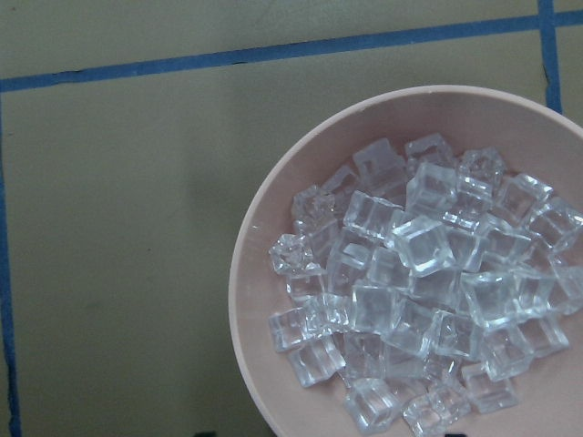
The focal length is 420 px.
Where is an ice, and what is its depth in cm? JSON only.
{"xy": [316, 360], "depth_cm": 24.4}
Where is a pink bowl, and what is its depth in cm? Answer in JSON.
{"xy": [539, 143], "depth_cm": 21.1}
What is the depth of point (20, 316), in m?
0.319
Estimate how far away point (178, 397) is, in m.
0.307
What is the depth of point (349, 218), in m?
0.245
